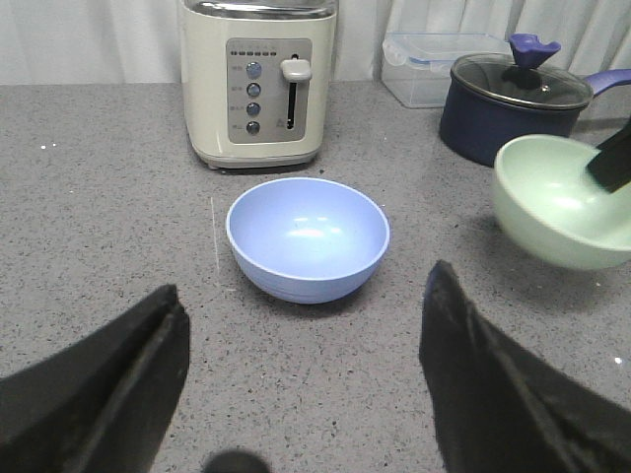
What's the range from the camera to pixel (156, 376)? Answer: 9.3 cm from the camera.
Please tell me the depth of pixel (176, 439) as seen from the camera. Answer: 30.4 cm from the camera.
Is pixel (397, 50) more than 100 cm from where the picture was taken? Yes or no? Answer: no
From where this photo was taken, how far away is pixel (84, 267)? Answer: The depth is 41.3 cm.
